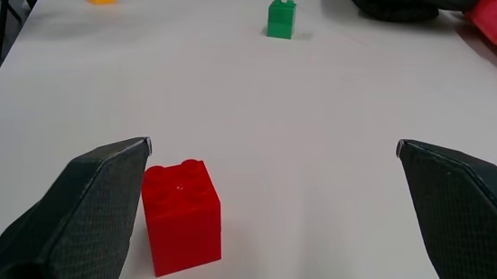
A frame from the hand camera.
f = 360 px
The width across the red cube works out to 30 mm.
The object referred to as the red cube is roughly 48 mm long.
